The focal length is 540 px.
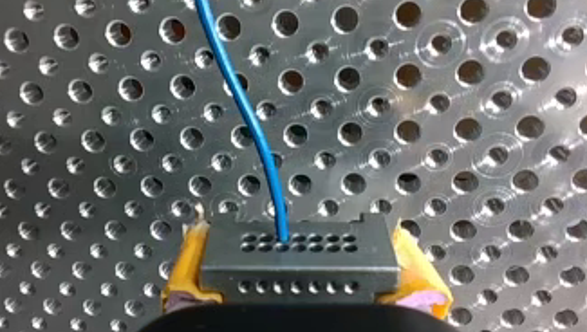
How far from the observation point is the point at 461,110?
18.7 centimetres

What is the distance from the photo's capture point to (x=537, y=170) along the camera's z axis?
19.2cm

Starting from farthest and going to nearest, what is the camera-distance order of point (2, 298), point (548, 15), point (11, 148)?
1. point (2, 298)
2. point (11, 148)
3. point (548, 15)

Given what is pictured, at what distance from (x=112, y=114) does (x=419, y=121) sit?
11.5 cm

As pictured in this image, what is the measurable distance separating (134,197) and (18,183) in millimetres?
50

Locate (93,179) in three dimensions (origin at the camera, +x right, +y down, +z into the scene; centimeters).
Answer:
(-8.1, 0.5, 21.9)

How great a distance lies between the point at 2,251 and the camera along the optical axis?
0.241 m

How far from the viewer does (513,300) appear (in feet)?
0.705

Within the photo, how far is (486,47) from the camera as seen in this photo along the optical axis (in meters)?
0.178

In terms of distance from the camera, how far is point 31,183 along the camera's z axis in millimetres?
224

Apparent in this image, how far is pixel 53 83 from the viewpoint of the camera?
0.204 m

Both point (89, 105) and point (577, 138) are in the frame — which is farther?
point (89, 105)

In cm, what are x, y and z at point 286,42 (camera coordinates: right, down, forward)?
(-0.2, -4.2, 18.6)

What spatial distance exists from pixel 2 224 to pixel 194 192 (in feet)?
0.294

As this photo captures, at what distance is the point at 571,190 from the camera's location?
0.634ft

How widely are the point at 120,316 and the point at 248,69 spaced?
0.132 metres

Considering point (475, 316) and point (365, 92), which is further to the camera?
point (475, 316)
